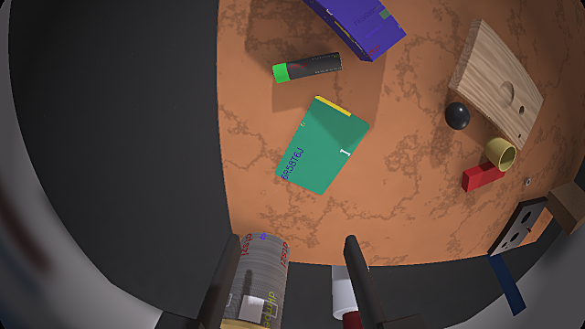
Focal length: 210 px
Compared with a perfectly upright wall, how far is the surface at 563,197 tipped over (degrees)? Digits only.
0
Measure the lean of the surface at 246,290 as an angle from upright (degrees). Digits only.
0
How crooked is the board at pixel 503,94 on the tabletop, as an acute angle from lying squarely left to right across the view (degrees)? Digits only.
18
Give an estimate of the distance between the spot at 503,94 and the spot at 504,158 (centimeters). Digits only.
7.4
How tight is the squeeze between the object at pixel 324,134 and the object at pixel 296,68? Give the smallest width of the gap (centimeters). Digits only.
1.8
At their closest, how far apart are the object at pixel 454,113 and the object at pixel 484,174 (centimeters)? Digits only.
6.5
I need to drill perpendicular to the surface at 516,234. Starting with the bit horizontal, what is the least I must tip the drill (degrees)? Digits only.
83
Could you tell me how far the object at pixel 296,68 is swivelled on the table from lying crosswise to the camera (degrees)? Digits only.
14
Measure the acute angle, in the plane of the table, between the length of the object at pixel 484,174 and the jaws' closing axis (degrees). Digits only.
20
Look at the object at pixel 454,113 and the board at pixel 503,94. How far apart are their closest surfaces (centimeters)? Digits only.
0.7
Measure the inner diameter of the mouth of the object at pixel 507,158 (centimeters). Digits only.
2.8
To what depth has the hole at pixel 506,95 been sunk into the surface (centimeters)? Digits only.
0.3
